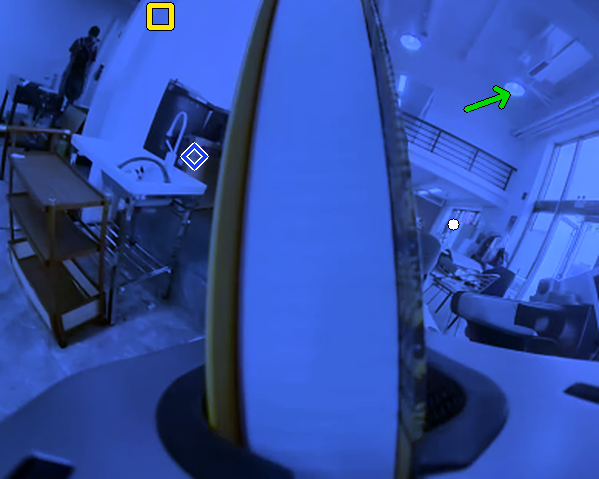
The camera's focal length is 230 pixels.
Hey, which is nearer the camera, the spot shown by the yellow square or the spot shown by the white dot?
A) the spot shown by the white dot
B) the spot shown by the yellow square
B
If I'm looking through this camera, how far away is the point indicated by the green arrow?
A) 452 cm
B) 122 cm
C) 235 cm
A
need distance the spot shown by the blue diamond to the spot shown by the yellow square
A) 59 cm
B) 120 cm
B
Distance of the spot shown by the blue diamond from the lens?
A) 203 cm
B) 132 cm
A
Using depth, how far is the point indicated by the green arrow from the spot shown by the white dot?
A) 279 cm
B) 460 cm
B
